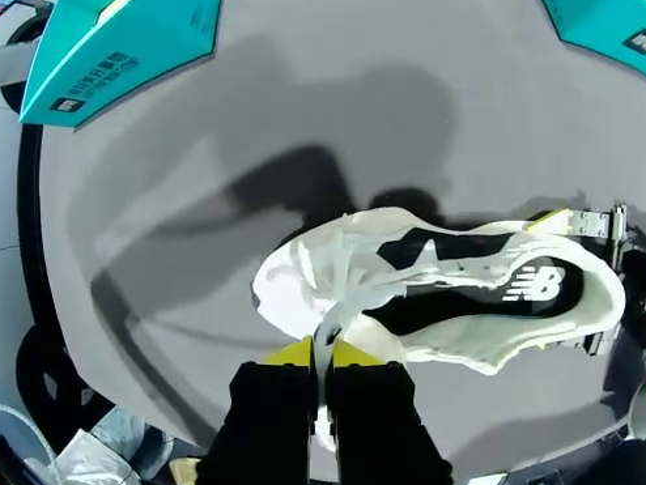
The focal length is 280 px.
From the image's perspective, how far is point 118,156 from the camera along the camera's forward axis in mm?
309

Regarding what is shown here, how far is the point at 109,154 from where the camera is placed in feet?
1.033

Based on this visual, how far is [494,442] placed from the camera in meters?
0.247

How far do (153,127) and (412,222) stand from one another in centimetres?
32.7

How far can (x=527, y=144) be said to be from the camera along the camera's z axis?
196 millimetres

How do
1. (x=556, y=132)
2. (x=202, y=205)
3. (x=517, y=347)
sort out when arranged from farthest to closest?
(x=202, y=205)
(x=556, y=132)
(x=517, y=347)

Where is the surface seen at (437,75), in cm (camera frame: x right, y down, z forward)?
(10.4, -15.5, 20.6)

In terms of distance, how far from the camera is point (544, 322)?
0.507 ft

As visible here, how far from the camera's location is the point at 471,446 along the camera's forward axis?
0.840 ft

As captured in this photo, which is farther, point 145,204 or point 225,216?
point 145,204

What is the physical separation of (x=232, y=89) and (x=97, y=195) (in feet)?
0.960

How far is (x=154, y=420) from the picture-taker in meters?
0.399

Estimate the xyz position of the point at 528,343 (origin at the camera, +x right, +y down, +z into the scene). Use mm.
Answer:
(144, 72, 146)

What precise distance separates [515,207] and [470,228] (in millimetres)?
52

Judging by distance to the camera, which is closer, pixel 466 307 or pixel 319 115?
pixel 466 307

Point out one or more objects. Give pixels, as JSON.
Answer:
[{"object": "tongue", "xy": [348, 314]}]

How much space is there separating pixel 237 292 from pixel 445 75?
0.305 meters

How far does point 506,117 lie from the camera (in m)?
0.197
